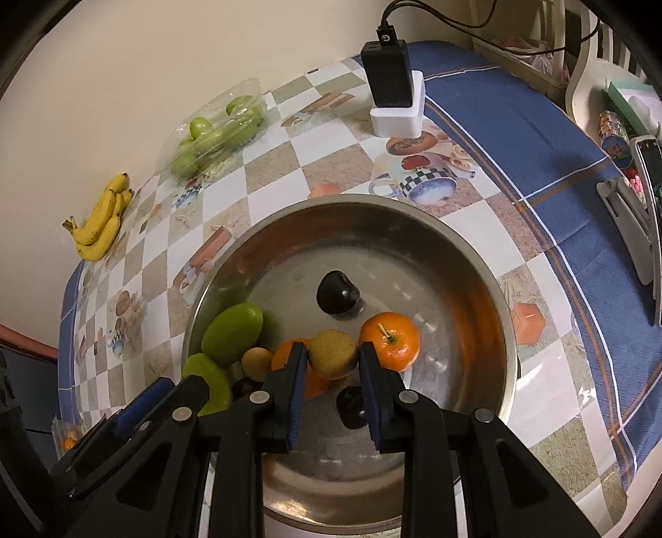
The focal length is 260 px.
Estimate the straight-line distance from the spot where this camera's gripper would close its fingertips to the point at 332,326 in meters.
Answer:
0.052

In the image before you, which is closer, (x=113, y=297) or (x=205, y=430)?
(x=205, y=430)

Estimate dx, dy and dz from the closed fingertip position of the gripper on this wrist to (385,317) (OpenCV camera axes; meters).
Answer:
(0.031, -0.017, 0.014)

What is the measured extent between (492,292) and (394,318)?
0.060 metres

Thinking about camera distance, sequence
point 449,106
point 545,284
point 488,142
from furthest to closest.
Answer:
1. point 449,106
2. point 488,142
3. point 545,284

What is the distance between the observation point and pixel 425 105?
226 millimetres

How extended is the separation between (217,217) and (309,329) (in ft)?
0.585

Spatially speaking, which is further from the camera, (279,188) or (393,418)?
(279,188)

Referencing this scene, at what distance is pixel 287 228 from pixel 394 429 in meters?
0.162

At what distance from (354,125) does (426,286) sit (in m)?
0.202

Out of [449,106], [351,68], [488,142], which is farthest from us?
[351,68]

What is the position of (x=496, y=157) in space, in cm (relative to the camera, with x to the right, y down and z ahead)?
(15.6, -11.9, 17.8)

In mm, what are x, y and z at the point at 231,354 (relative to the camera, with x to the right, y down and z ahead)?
(-73, 52, 172)

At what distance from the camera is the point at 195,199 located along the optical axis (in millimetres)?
295

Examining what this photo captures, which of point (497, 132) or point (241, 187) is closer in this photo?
point (497, 132)

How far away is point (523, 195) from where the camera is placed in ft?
0.521

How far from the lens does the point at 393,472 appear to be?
5.17 inches

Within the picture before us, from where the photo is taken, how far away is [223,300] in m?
0.200

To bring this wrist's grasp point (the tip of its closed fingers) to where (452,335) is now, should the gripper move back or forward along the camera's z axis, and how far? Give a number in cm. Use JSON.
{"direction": "forward", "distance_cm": 1.9}

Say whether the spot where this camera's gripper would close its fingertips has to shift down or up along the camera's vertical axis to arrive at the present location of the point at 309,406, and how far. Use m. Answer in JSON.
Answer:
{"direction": "down", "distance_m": 0.051}

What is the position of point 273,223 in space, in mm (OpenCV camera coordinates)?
(-43, -47, 190)

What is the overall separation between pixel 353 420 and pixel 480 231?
0.520 ft

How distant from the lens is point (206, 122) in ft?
1.049

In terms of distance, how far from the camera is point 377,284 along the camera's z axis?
0.179 meters

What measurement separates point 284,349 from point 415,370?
0.282 ft

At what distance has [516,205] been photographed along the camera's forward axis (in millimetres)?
159

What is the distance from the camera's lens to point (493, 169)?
175 millimetres
